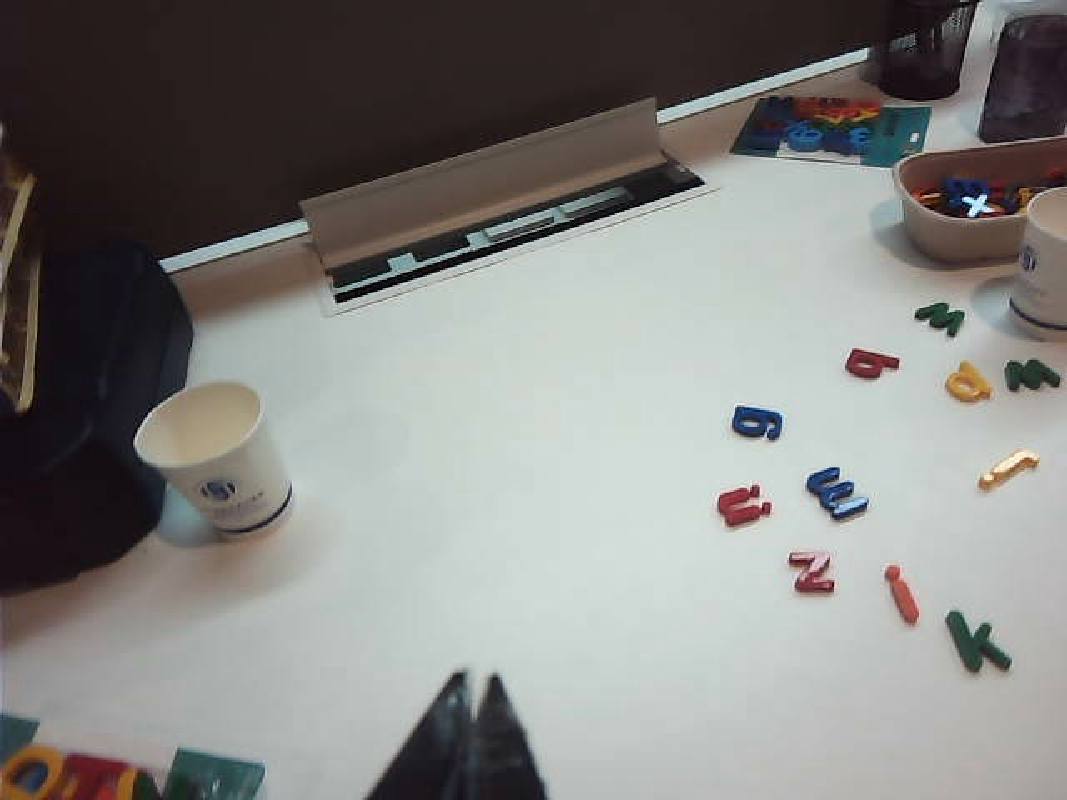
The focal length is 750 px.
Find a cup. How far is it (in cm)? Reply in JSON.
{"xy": [205, 437], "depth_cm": 47.7}
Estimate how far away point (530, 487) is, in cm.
49.2
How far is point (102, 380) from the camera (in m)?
0.483
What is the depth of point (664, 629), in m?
0.409
